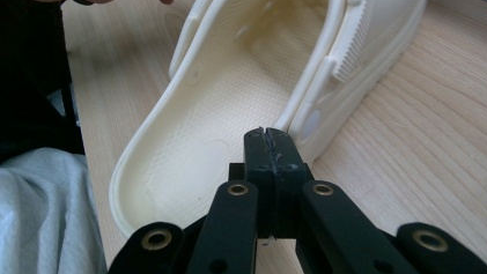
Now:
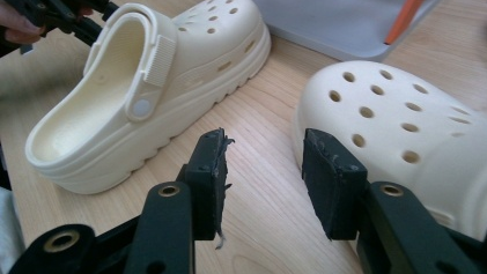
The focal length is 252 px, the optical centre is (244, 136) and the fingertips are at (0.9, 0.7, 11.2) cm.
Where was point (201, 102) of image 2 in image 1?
[356, 96]
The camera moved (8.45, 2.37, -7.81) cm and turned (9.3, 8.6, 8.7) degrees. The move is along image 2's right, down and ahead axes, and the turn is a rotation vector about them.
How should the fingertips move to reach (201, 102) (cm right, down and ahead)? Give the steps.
Match in image 1: (356, 96)
Lens distortion: small
With the camera's turn undone = (356, 96) rotated by (-9.3, -8.6, -8.7) degrees = (308, 126)
Disparity in x = 308 - 201 = 107 px
Pixels from centre = 308 - 244 = 64 px
Depth = (focal length × move right - pixels from centre × move ahead) / disparity = (252 × 8.45 - 64 × (-7.81)) / 107 = (2129.4 - (-499.84)) / 107 = 2629.24 / 107 = 24.6 cm
Right of the camera = (x - centre x) × depth / focal length = (201 - 244) × 24.6 / 252 = -4.2 cm
Down from the camera = (y - centre y) × depth / focal length = (102 - 136) × 24.6 / 252 = -3.3 cm
From the fingertips = (right, down, depth) - fingertips = (-4.2, -3.3, 24.6) - (0.9, 0.7, 11.2) = (-5.1, -4.0, 13.4) cm
Between the fingers? no
